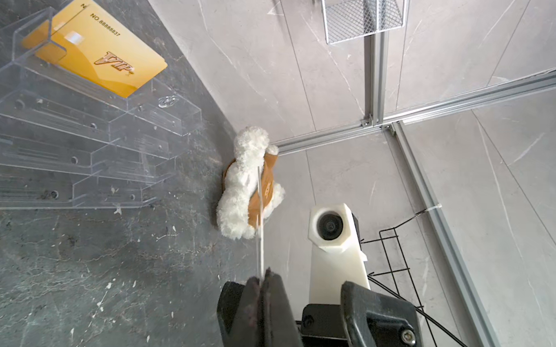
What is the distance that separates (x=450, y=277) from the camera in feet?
2.289

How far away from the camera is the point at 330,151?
36.34 inches

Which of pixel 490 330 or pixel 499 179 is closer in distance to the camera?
pixel 490 330

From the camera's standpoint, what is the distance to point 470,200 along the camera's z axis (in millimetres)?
752

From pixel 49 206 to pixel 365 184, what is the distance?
766 mm

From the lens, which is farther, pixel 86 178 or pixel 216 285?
pixel 216 285

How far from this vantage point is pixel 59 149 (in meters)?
0.254

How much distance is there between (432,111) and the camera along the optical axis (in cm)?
84.7

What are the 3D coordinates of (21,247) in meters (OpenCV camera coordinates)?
(-0.203, 0.054, 0.213)

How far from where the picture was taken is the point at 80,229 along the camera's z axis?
26.5cm

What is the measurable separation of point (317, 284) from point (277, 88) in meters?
0.572

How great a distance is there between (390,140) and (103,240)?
0.827 metres

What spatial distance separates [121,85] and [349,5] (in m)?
0.463

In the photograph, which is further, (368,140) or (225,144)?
(368,140)

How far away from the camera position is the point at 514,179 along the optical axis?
74.9cm

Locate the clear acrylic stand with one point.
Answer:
(51, 146)

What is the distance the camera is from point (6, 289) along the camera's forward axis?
0.657 feet

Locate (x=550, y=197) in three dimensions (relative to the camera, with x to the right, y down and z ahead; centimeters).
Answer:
(66.4, 5.1, 71.5)
